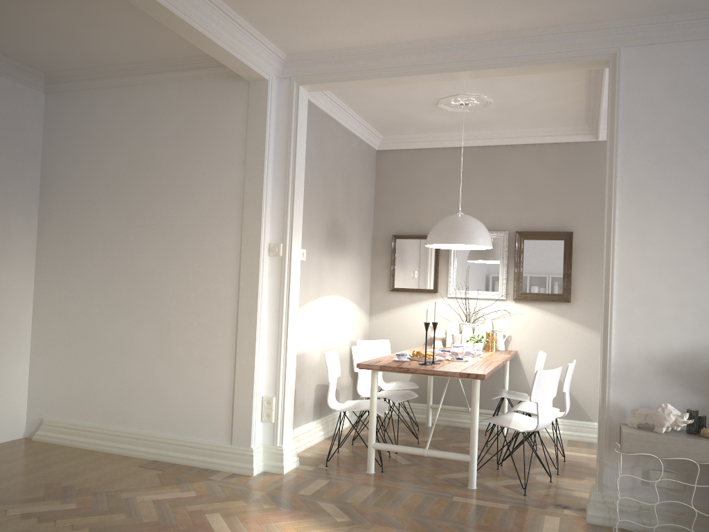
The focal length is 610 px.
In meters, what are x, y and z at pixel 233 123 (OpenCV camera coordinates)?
(-0.83, -1.04, 4.19)

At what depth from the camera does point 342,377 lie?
5.53 m

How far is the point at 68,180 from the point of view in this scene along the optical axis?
4684 millimetres

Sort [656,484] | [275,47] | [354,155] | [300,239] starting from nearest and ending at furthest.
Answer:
[656,484], [275,47], [300,239], [354,155]

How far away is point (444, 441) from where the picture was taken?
17.0 feet

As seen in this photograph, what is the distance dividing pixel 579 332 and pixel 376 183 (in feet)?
7.90

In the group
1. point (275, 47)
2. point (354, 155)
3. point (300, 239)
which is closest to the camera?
point (275, 47)

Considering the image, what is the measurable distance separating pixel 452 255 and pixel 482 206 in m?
0.55

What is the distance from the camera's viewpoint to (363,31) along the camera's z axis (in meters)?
3.69

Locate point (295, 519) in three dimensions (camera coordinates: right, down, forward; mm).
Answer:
(-315, 1295, 3268)

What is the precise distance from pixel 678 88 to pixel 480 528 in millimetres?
2612

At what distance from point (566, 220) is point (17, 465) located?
4.73 m

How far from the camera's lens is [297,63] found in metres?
4.13

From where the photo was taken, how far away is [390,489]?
3838 millimetres

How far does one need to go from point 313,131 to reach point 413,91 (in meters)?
0.83

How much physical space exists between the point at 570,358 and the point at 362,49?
329cm

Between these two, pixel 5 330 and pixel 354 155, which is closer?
pixel 5 330

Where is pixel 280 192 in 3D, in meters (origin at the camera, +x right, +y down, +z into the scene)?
(-0.51, -0.56, 4.19)

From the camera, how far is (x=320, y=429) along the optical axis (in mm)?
5019

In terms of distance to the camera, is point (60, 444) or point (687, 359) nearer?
point (687, 359)

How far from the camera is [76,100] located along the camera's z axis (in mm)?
4688

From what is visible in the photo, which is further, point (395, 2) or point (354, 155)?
point (354, 155)

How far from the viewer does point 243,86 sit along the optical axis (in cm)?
418
